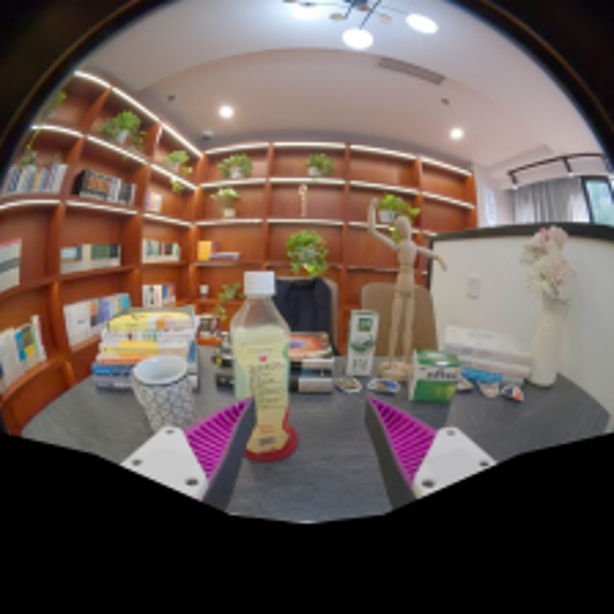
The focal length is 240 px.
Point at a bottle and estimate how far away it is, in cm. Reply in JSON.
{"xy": [259, 333], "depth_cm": 21.0}
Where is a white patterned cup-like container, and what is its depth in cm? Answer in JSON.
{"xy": [160, 385], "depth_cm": 22.9}
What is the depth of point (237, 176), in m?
2.155
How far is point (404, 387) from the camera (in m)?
0.424
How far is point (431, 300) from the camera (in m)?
1.137
